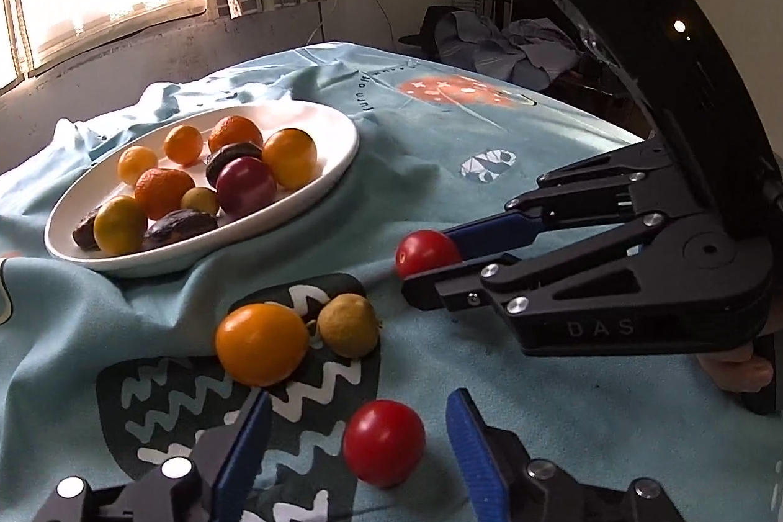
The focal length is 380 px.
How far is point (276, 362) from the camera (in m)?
0.148
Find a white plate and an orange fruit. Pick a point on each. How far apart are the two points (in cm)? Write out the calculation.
White plate: pixel (335, 134), depth ~ 28.0 cm
Orange fruit: pixel (263, 341), depth ~ 14.6 cm
Gap in the image plane ~ 14.7 cm
Depth gap = 28.0 - 14.6 = 13.4 cm
Total distance = sqrt(gap in the image plane**2 + depth gap**2) = sqrt(14.7**2 + 13.4**2) = 19.9 cm
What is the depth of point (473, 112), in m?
0.342
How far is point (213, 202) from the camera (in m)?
0.223
